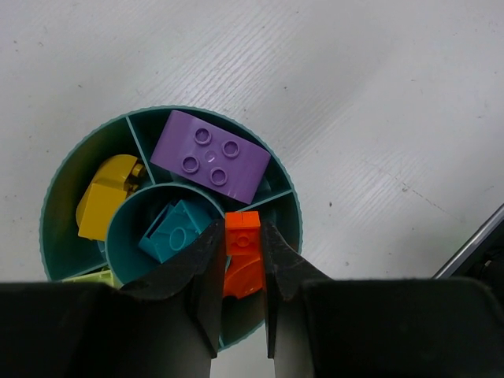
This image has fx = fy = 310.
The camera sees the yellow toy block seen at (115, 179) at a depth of 20.2 centimeters.
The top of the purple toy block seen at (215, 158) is 11.2 centimeters above the tabletop.
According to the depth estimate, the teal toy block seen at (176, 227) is 17.3 centimeters from the camera.
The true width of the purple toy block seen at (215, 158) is 3.0 centimeters.
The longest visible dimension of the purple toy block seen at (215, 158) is 5.9 centimeters.
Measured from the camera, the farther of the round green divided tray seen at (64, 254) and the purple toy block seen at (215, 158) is the round green divided tray.
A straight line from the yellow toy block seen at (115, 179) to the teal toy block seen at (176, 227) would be 6.3 centimeters long.
